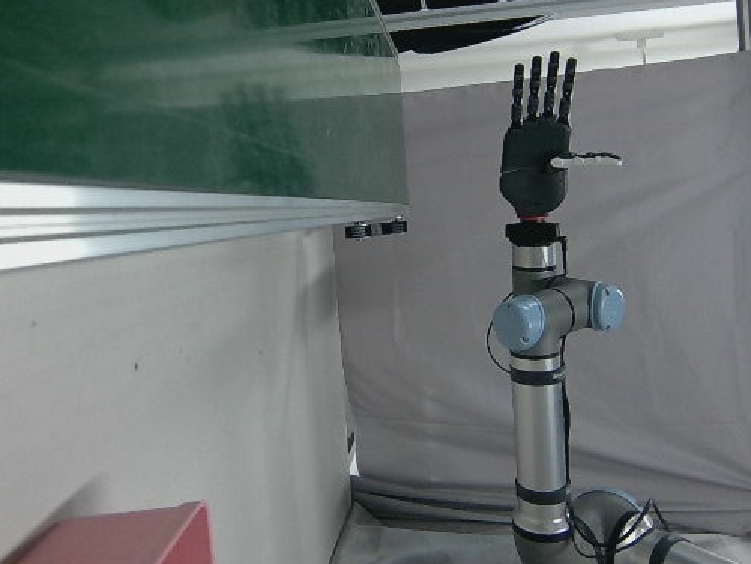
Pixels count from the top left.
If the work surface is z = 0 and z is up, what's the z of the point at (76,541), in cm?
About 2.9 cm

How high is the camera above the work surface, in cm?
About 29.7 cm

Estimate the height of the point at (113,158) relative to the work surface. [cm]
About 20.6 cm

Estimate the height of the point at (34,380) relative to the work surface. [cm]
About 0.0 cm

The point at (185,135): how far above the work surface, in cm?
About 20.6 cm

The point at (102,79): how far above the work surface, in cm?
About 20.7 cm

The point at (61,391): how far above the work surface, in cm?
About 0.0 cm

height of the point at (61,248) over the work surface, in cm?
About 20.4 cm

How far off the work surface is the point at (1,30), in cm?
About 20.7 cm

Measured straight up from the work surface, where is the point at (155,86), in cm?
About 20.6 cm

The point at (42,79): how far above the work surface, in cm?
About 20.7 cm

